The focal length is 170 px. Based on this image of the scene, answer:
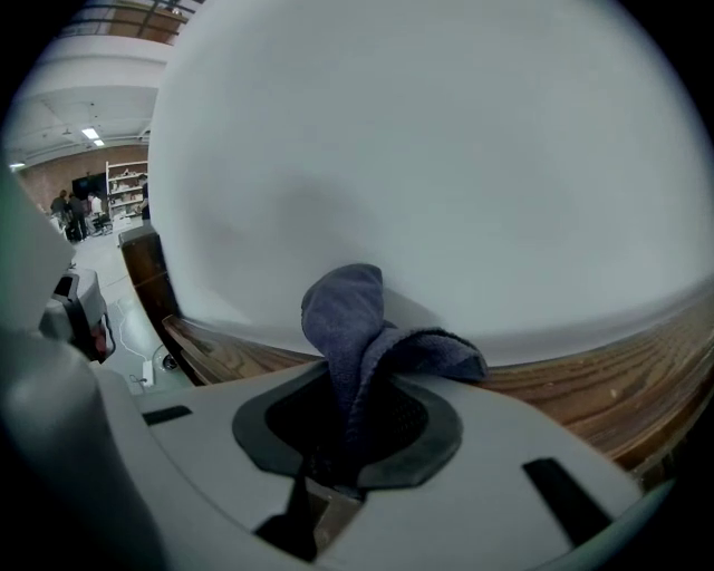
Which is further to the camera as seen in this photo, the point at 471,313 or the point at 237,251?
the point at 237,251

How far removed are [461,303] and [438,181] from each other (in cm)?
9.6

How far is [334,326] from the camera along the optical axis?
9.9cm

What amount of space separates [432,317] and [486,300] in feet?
0.155

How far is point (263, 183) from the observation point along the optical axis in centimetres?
14.9

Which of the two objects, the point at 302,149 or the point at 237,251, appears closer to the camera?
the point at 302,149

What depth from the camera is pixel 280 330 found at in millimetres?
204

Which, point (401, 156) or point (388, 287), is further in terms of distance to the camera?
point (388, 287)

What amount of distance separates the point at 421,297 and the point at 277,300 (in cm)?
16.0

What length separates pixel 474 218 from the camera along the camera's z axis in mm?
101

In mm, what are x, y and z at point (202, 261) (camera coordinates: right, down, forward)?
(-272, -36, 234)

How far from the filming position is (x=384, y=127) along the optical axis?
0.322ft

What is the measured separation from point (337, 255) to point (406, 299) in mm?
71

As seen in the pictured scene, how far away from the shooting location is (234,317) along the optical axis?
0.240m

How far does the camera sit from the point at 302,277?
0.168 m

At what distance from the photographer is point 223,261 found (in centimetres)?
20.8

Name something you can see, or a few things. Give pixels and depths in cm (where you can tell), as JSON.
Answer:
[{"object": "rail", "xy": [580, 385]}, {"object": "cloth", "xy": [363, 335], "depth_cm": 9.5}]

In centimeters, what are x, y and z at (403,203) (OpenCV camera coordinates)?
(3.4, -5.8, 11.6)
